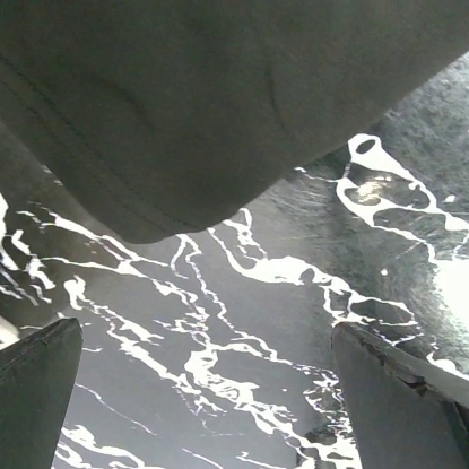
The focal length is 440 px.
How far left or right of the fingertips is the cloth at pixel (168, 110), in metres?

For the cloth at pixel (168, 110): 0.011 metres left.

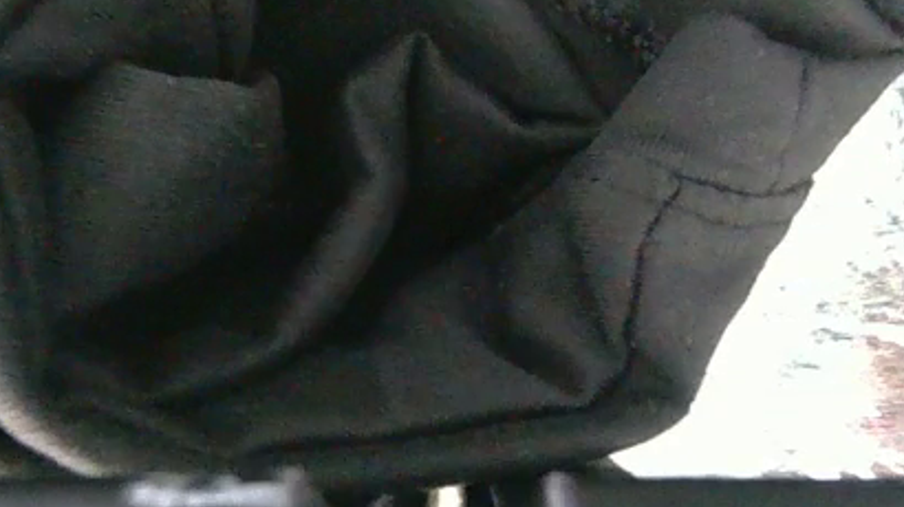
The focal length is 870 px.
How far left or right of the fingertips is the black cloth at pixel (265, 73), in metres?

For the black cloth at pixel (265, 73): 0.020 metres left.

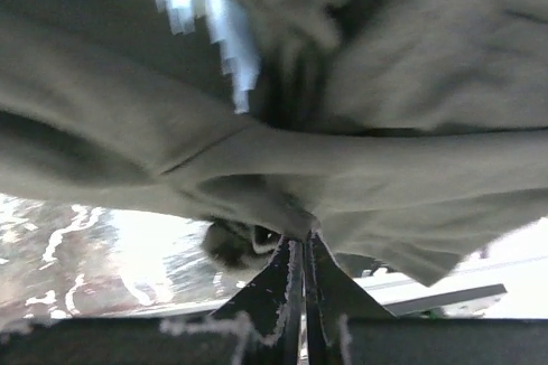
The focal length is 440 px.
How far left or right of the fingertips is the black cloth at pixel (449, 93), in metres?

For the black cloth at pixel (449, 93): 0.042 metres right.

